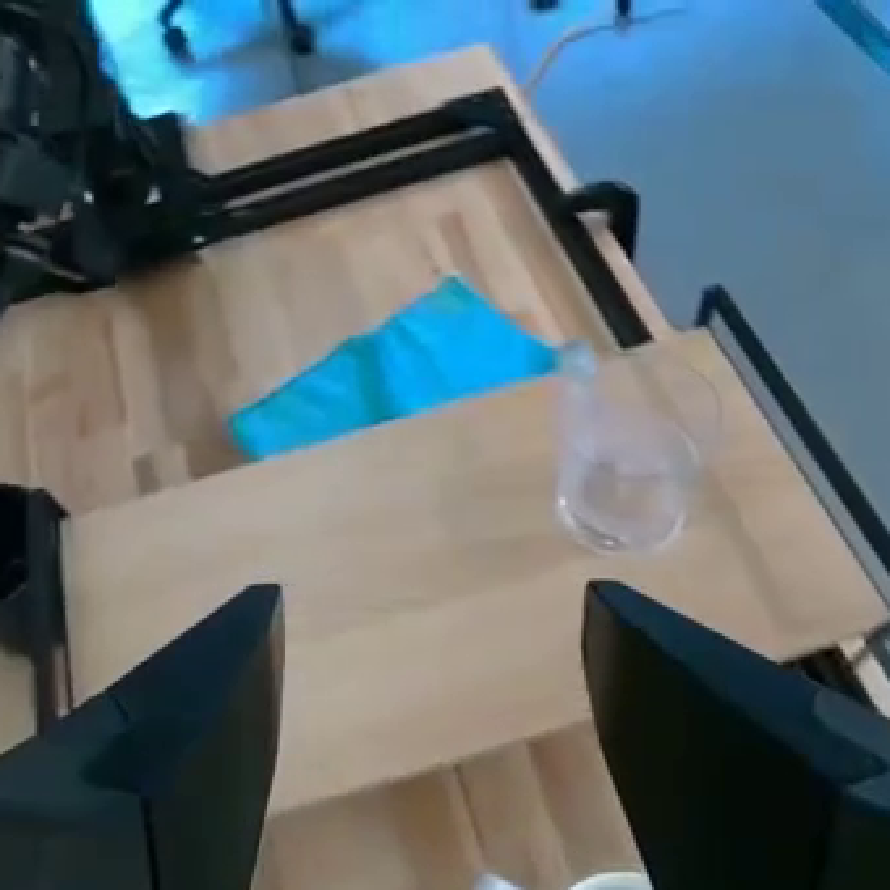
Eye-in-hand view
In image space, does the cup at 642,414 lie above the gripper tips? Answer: Yes.
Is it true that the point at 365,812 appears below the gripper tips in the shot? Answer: Yes.
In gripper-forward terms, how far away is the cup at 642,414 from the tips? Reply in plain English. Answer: Only counting the approach direction, the cup at 642,414 is forward of the fingertip plane by 36.5 centimeters.
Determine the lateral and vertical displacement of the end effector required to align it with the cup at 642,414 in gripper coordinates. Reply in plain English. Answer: In the end effector's frame, pointing the fingers straight at the cup at 642,414 calls for a shift of 14.6 centimeters right and 8.3 centimeters down.
